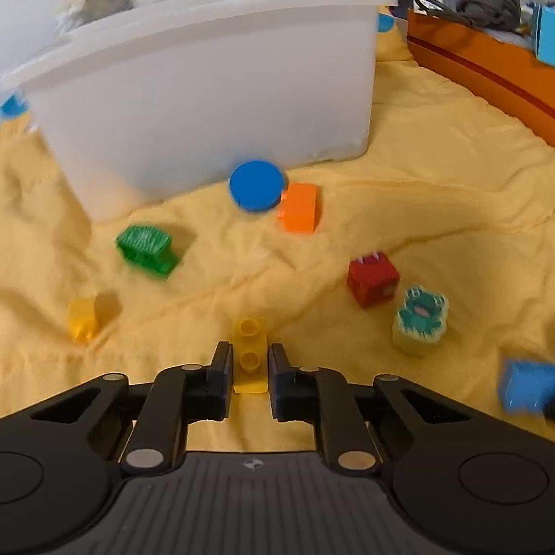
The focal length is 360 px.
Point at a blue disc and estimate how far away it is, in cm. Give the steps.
Pixel: (256, 182)
Edge pixels: (229, 186), (284, 186)
Size in the image = 284 - 229 = 55 px
Real size ≈ 3.9 cm
Distance = focal length × real size / size in the image = 360 × 3.9 / 55 = 25.5 cm
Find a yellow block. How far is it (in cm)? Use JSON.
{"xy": [248, 332], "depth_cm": 15.7}
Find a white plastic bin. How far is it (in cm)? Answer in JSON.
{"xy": [149, 102], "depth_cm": 20.3}
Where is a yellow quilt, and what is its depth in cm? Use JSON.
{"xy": [484, 215], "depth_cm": 21.1}
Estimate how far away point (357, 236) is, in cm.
21.7
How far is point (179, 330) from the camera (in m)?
0.19
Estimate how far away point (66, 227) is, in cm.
24.4
